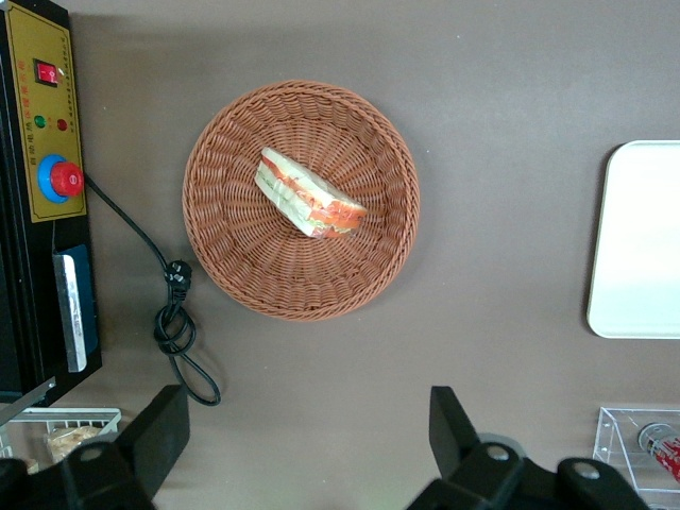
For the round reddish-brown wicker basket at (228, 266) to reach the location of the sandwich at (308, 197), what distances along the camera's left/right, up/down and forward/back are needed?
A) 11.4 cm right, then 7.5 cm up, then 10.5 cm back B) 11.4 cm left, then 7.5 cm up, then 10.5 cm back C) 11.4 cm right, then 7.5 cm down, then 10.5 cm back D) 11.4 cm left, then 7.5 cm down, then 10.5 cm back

A

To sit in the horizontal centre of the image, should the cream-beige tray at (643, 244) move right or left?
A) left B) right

A

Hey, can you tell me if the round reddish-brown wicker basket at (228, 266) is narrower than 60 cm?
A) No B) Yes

B

